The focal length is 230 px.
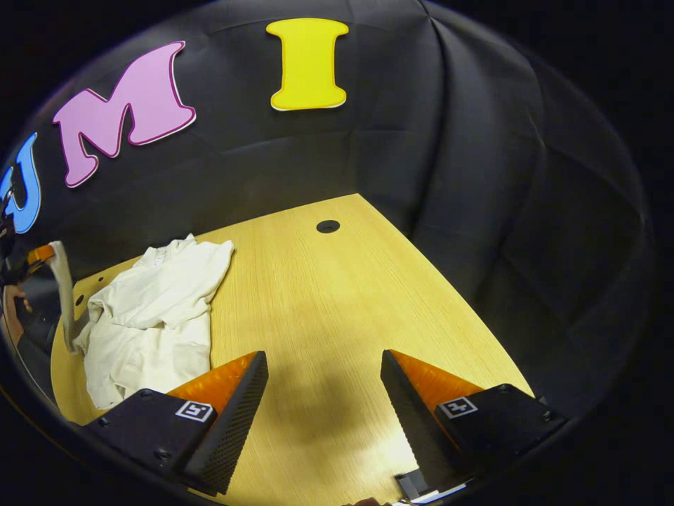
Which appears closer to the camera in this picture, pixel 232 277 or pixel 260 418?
pixel 260 418

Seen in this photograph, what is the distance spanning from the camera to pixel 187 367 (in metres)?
0.237

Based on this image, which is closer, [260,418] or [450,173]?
[260,418]

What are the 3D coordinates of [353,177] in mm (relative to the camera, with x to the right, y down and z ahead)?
(50, -244, 610)

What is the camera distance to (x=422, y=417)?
0.214 ft

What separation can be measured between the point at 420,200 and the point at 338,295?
20.44 inches

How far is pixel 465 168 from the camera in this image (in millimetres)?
517

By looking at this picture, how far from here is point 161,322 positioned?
31.0cm

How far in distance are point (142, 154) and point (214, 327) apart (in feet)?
1.526

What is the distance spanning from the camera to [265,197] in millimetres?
557

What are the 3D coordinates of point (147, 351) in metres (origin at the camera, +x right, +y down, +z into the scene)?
(-0.329, 0.197, 0.251)

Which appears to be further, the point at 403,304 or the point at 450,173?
the point at 450,173

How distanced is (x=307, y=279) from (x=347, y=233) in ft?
0.543

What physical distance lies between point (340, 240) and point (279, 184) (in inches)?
9.33

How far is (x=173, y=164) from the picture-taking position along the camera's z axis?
378mm

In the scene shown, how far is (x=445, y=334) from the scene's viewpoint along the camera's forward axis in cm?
28.0

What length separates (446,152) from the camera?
54.2cm

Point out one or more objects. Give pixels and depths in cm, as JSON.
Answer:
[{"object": "wooden table", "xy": [329, 302], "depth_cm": 35.6}, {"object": "cream long-sleeved garment", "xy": [154, 316], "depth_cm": 30.8}, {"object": "black cloth wall", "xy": [463, 176], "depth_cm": 53.3}]
